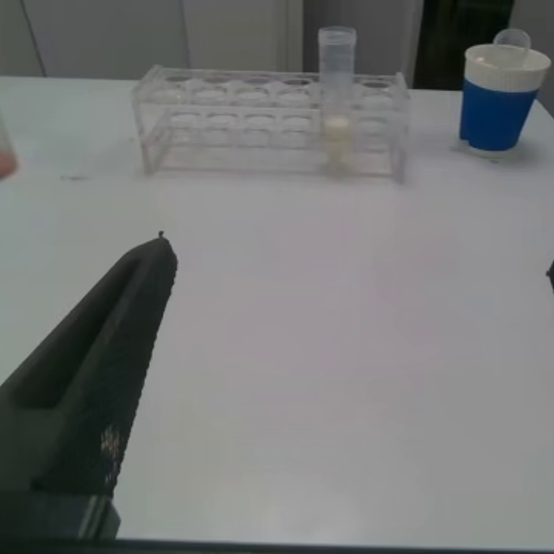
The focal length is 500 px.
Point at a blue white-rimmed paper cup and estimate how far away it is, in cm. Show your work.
Pixel: (500, 90)
Edges: (463, 98), (531, 103)
Size in the image = sqrt((531 - 463)**2 + (103 - 98)**2) = 68 px
Actual size ~ 6.2 cm
Depth = focal length * actual size / size in the image = 500 * 6.2 / 68 = 45.6 cm
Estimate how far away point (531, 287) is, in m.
0.350
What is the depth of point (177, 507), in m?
0.227
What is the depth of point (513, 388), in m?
0.282
